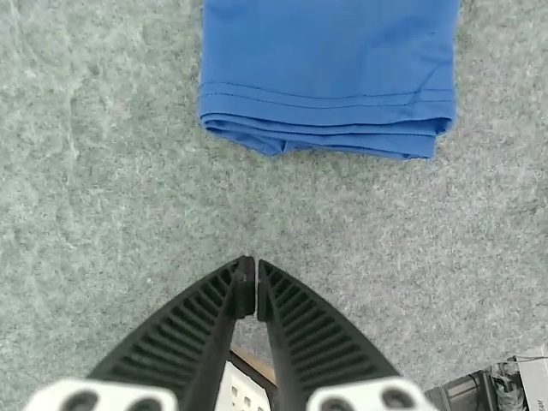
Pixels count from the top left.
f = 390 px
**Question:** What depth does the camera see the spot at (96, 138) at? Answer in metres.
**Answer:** Looks like 0.230 m.

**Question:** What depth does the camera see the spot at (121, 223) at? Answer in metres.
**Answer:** Looks like 0.236 m.

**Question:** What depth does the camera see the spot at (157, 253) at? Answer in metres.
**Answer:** Looks like 0.240 m.

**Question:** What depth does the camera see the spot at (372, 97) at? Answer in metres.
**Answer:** Looks like 0.212 m.

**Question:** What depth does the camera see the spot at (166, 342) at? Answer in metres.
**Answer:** Looks like 0.090 m.

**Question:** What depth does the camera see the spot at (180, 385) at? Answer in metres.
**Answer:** Looks like 0.079 m.

